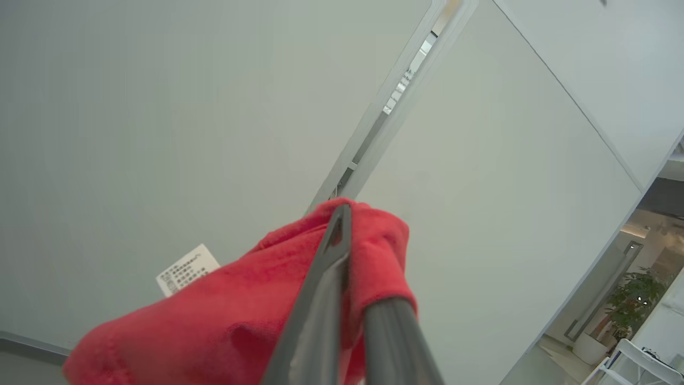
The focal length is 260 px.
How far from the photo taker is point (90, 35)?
41.8 centimetres

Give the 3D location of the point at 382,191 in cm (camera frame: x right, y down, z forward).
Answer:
(10.0, 0.0, 63.7)

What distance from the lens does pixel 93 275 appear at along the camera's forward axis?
53.4cm

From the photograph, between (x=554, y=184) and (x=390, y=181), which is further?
(x=554, y=184)

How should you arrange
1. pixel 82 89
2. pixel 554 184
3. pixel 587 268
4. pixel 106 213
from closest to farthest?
pixel 82 89
pixel 106 213
pixel 554 184
pixel 587 268

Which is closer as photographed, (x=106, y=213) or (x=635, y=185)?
(x=106, y=213)

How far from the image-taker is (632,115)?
2.458 feet

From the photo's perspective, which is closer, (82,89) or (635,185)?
(82,89)

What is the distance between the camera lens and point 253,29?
1.568 feet

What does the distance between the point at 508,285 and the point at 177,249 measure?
0.95m

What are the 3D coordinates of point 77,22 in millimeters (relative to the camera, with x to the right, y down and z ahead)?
(-439, -281, 407)

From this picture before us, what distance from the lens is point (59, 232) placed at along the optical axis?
49.5cm

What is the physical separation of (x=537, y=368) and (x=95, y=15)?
3.89 metres

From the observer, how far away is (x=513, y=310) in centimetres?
87.2

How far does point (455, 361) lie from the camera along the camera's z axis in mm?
876

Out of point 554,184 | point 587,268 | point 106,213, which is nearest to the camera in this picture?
point 106,213

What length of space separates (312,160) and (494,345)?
35.93 inches

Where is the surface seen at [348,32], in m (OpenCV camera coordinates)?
(0.015, -0.317, 0.521)

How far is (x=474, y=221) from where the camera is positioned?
0.72m

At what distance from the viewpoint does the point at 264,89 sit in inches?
20.28

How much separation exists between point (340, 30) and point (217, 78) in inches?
10.10

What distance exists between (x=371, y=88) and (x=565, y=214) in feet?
2.42

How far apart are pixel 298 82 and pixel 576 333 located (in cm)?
487.8
